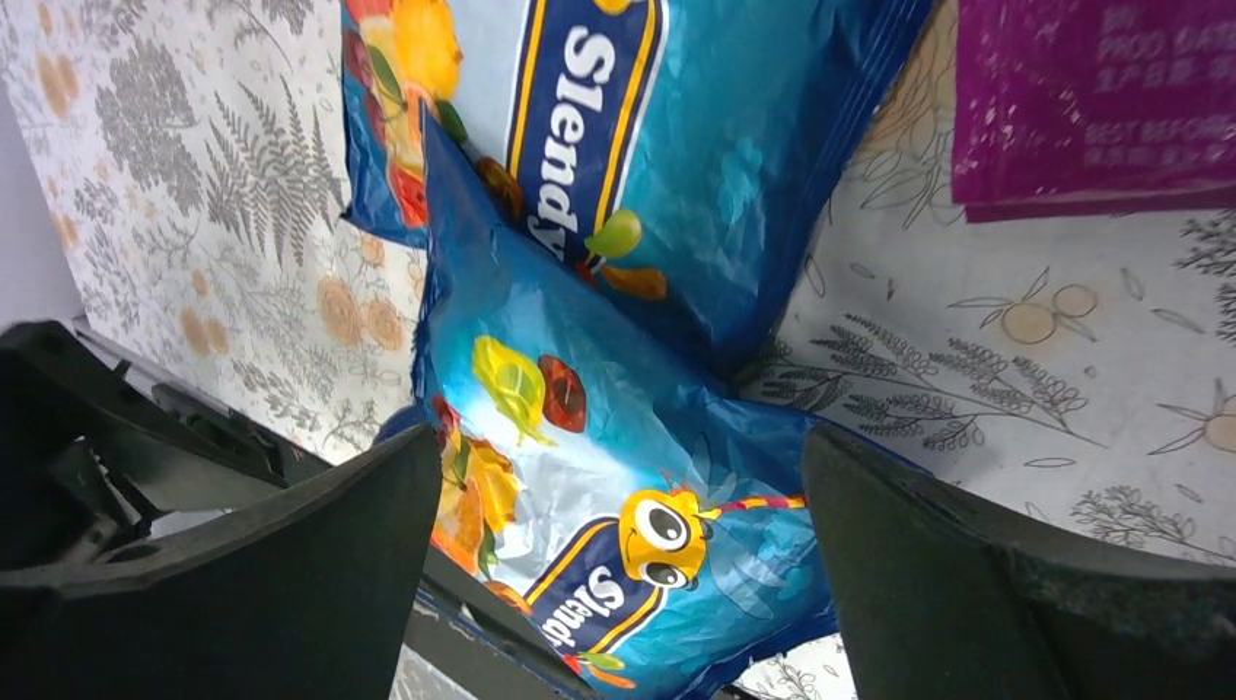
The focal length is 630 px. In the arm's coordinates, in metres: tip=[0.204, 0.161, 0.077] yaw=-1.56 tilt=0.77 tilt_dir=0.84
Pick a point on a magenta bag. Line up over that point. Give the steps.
Magenta bag: pixel (1096, 80)
Spot straight below the gripper: (672, 399)
Offset right in the image ≈ 0.076 m
Offset up in the image ≈ 0.076 m
Image right, in the arm's axes = (cos(yaw), sin(yaw)) = (cos(-1.56), sin(-1.56)) = (0.011, -1.000)
Image up, in the arm's axes = (-sin(yaw), cos(yaw)) = (1.000, 0.011)
Move = offset right × image right + offset up × image up = 0.076 × (0.011, -1.000) + 0.076 × (1.000, 0.011) = (0.077, -0.075) m
Target = tip + move = (0.204, 0.161) + (0.077, -0.075) = (0.281, 0.086) m
Length of the move = √(0.077² + (-0.075)²) = 0.107 m
Lined up before moving (within 0.02 m)? 0.107 ≥ 0.02, so no
